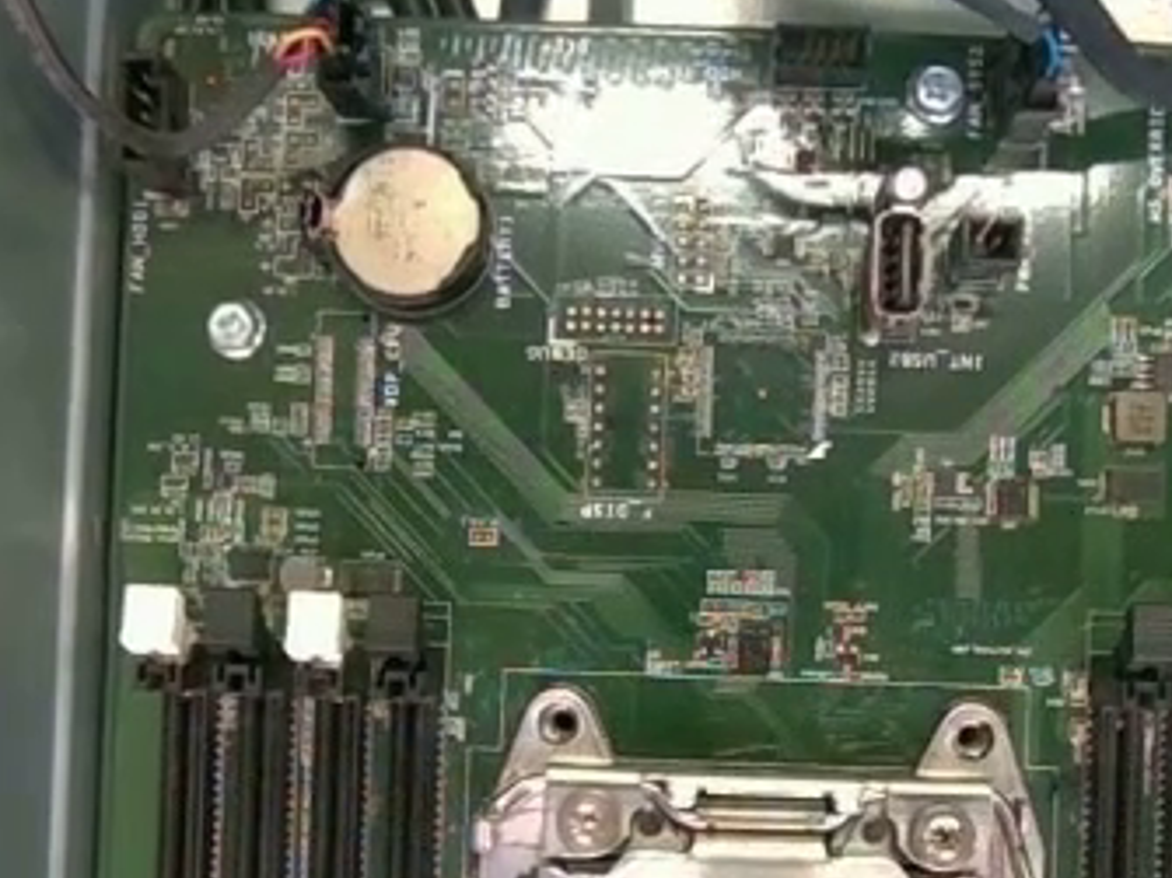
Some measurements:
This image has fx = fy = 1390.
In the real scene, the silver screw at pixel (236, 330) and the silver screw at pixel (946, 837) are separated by 117 mm, point to point.
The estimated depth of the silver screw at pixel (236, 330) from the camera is 188 mm.
